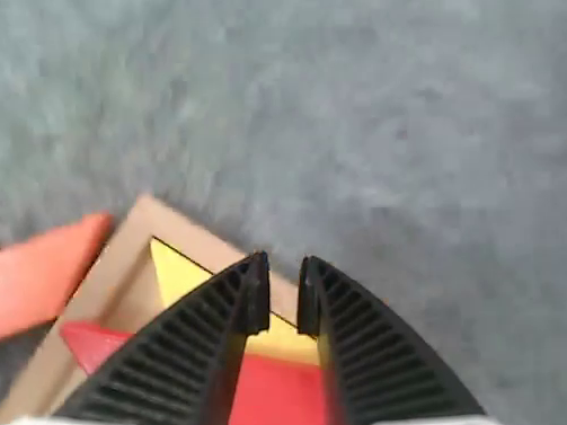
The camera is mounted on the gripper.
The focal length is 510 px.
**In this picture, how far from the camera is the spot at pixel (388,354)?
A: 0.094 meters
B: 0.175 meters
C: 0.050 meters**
A

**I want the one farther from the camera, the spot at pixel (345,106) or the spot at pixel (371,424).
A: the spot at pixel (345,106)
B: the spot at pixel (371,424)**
A

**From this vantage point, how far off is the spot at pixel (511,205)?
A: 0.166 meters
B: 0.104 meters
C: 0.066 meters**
A

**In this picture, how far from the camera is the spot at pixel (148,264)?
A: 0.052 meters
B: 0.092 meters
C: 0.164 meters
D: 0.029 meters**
C

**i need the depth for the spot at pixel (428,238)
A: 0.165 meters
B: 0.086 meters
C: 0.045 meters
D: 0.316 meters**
A

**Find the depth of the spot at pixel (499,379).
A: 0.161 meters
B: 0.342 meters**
A

